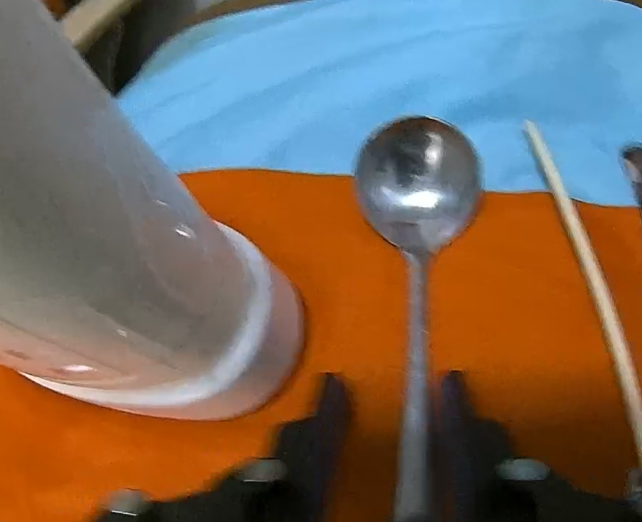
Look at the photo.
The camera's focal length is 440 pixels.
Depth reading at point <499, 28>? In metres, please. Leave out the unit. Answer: 0.184
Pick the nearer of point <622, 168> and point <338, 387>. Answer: point <338, 387>
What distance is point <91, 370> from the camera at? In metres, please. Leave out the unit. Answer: 0.089
